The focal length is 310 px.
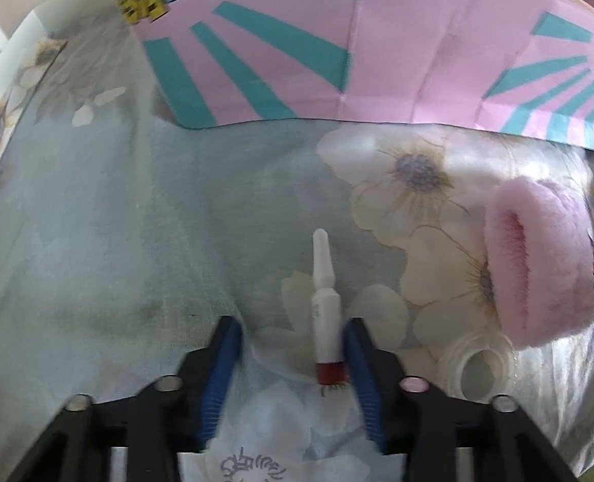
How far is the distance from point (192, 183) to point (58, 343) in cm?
10.5

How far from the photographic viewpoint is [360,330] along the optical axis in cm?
10.8

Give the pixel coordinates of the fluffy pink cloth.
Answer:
(542, 261)

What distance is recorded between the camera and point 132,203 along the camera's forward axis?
5.65 inches

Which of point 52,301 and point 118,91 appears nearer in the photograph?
point 52,301

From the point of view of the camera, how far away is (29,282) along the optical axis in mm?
120

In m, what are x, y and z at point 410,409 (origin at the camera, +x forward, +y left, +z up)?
(0.068, -0.029, -0.042)

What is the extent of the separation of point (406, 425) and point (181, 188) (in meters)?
0.14

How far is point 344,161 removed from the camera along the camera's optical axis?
151 millimetres

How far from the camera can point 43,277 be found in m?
0.12

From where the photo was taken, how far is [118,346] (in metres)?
0.12

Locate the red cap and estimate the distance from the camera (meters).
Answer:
(330,373), 0.109 meters

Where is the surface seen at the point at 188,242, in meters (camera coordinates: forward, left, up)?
(0.138, 0.050, 0.000)

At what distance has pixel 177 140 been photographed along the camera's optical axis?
0.513 feet

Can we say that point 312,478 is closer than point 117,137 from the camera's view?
Yes

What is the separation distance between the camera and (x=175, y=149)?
15.5 centimetres

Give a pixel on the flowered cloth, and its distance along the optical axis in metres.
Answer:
(98, 250), 0.133 metres

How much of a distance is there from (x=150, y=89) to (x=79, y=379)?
0.17 metres

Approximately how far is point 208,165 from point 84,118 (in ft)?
0.34

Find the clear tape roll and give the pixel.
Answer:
(481, 368)
